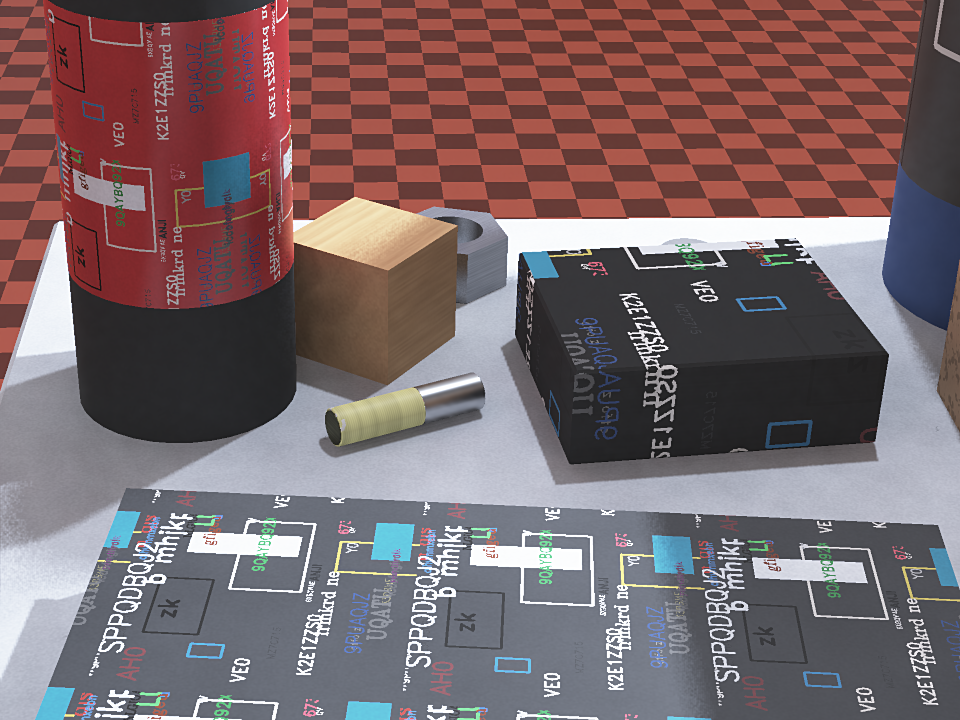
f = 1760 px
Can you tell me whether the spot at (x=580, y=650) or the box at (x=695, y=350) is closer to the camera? The spot at (x=580, y=650)
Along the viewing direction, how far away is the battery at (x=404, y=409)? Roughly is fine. 47 centimetres
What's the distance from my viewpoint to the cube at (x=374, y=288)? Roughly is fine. 49 centimetres
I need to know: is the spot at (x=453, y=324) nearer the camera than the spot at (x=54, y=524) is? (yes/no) No
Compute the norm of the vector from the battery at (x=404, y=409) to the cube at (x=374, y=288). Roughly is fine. 4 centimetres
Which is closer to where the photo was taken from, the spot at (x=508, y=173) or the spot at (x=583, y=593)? The spot at (x=583, y=593)
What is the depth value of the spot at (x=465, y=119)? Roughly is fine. 235 centimetres
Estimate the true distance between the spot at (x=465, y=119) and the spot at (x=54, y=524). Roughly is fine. 195 centimetres
